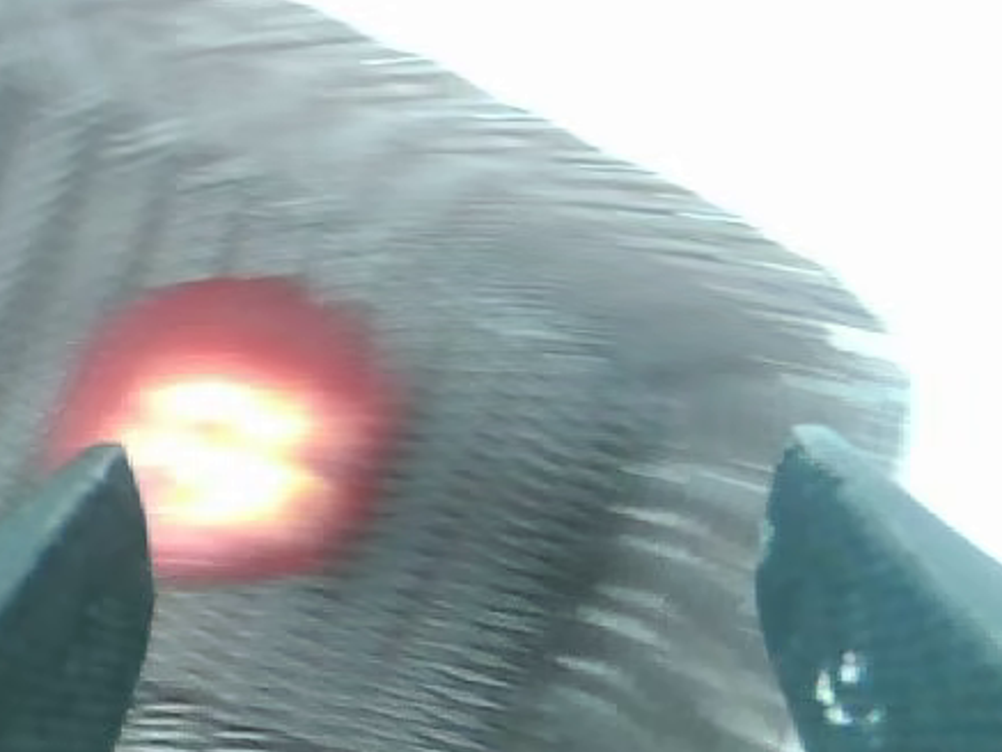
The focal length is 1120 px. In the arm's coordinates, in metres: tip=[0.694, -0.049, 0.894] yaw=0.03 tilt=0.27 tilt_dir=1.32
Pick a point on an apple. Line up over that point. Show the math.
Apple: at (225, 429)
Going straight down, the gripper lands at: (411, 323)
Gap right in the image ≈ -0.035 m
Gap up in the image ≈ -0.014 m
Image right, in the arm's axes = (cos(yaw), sin(yaw)) = (cos(0.03), sin(0.03)) = (1.000, 0.030)
Image up, in the arm's axes = (-sin(yaw), cos(yaw)) = (-0.030, 1.000)
Move = gap right · image right + gap up · image up = -0.035 · (1.000, 0.030) + (-0.014) · (-0.030, 1.000) = (-0.035, -0.015) m
New position = tip + move = (0.694, -0.049) + (-0.035, -0.015) = (0.659, -0.064) m
Length of the move = √((-0.035)² + (-0.015)²) = 0.038 m
Lined up already (within 0.02 m)? 0.038 ≥ 0.02, so no
